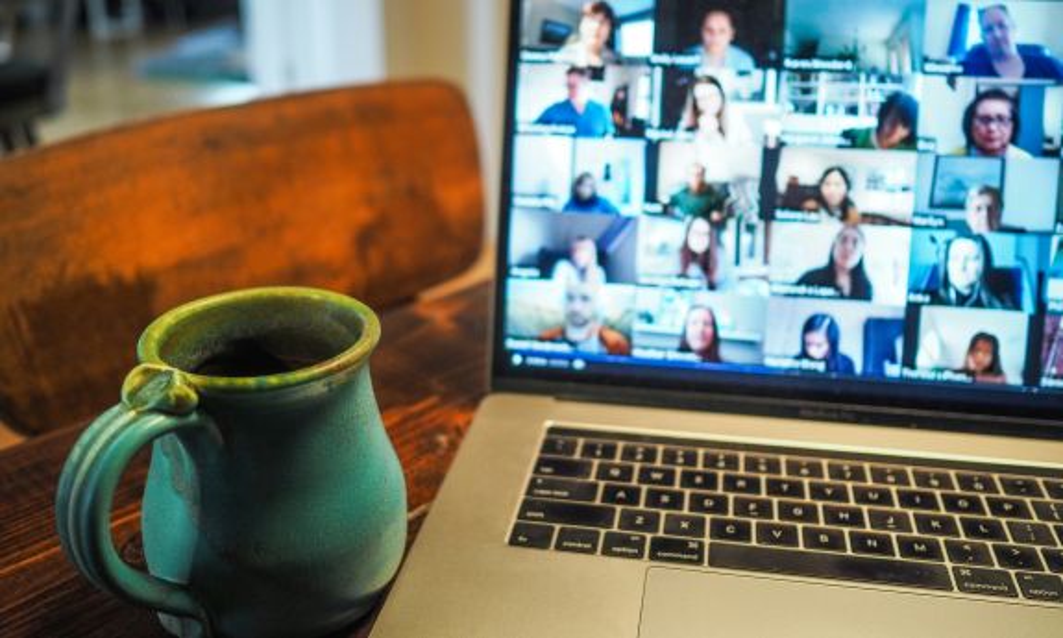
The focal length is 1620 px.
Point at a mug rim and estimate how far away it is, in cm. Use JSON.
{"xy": [272, 380], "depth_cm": 55.5}
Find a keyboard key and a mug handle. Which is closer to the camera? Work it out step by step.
Keyboard key: at (830, 566), depth ≈ 63.5 cm
Mug handle: at (102, 476), depth ≈ 53.2 cm
Depths: 53.2 < 63.5
Answer: mug handle
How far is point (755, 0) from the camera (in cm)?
73.0
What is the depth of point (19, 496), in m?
0.715
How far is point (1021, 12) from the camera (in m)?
0.713
